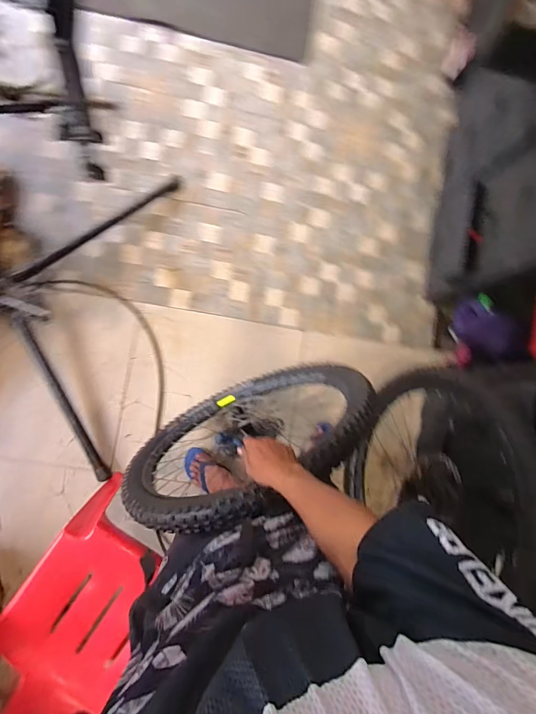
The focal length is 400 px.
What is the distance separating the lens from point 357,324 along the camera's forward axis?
5.017 ft

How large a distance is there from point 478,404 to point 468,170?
907mm

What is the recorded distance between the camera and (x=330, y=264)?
4.893 feet

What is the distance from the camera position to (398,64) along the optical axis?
1.563 meters

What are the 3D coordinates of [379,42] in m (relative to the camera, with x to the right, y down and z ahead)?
(0.434, -1.229, 1.552)

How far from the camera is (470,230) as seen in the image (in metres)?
1.302

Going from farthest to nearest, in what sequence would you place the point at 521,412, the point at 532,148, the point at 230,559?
the point at 532,148
the point at 521,412
the point at 230,559

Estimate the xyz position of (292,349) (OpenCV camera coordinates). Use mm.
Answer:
(90, -26, 1452)

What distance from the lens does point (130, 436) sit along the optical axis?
135.7 centimetres

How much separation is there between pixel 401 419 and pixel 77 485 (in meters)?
1.064

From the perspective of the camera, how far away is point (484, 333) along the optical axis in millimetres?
1271

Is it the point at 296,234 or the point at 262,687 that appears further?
the point at 296,234

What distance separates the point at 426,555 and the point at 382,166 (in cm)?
153.1

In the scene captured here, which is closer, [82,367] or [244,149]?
[82,367]

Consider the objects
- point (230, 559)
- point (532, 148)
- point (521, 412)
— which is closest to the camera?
point (230, 559)

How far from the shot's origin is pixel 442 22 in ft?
5.182

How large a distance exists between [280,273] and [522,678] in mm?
1370

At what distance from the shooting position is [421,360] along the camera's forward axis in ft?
5.066

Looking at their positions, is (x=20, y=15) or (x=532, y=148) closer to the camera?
(x=532, y=148)

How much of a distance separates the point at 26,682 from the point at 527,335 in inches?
66.34

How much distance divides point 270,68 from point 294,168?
412 millimetres

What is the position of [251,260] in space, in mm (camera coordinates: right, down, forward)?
(-61, -357, 1466)

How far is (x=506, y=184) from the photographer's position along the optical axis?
120.2 centimetres
